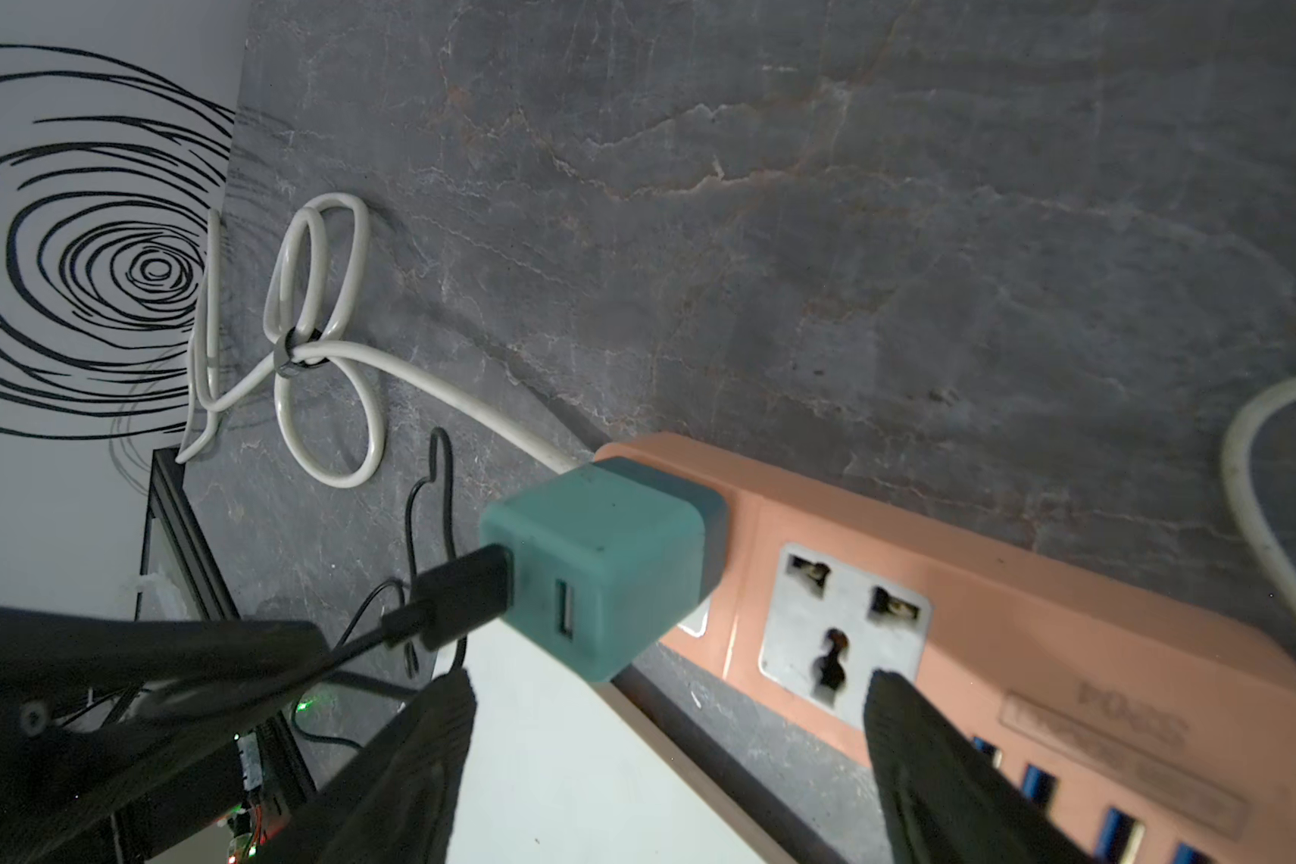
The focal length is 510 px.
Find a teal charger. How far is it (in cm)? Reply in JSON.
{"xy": [612, 537], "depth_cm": 10.6}
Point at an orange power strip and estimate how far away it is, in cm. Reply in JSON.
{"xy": [1182, 748], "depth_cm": 8.6}
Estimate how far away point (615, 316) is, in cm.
18.7
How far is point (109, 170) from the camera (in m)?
0.402
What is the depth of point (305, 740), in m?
0.349
